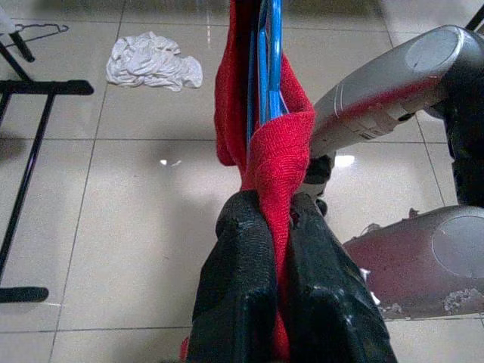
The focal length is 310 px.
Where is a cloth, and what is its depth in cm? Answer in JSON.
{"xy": [147, 60], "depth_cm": 112.5}
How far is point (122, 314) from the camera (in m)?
0.81
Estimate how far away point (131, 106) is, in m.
1.07
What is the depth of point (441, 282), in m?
0.27
